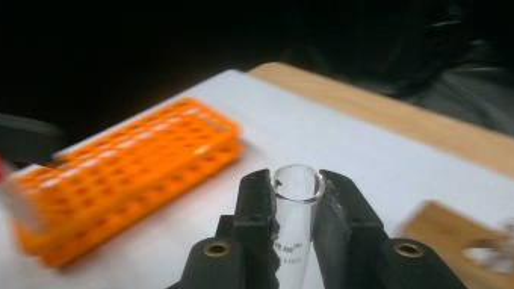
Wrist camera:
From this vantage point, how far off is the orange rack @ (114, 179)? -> Somewhere near 33.5 centimetres.
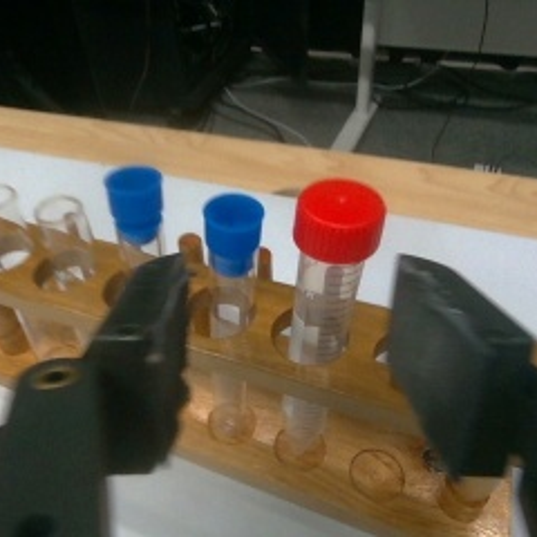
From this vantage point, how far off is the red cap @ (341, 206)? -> Somewhere near 11.3 centimetres.
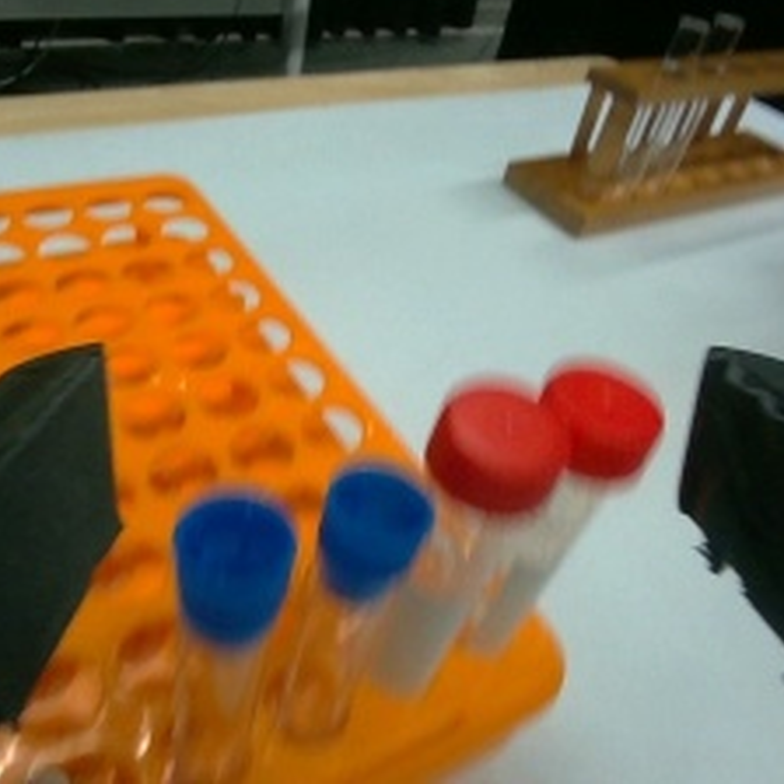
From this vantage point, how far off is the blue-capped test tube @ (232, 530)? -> Somewhere near 10.2 centimetres.
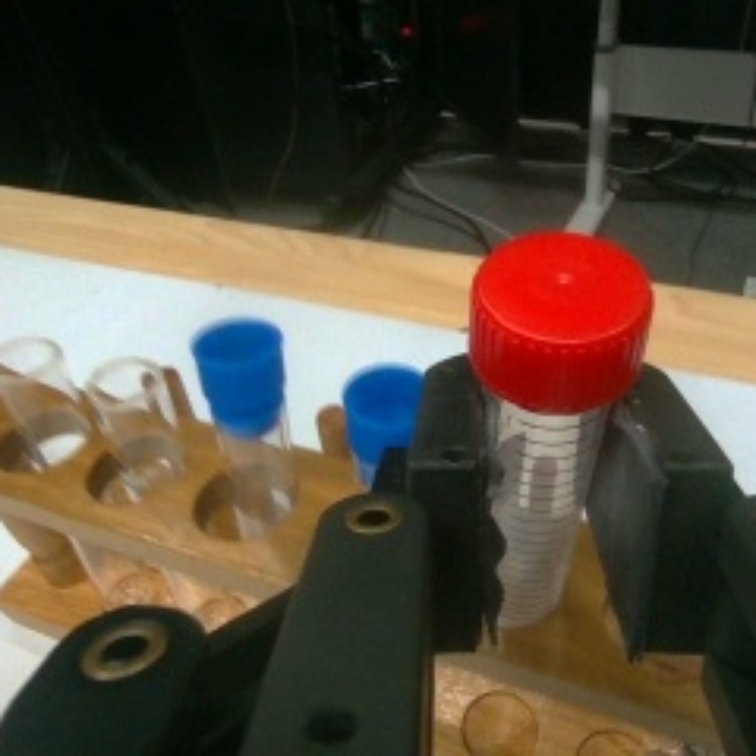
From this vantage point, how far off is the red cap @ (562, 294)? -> Somewhere near 6.7 centimetres.
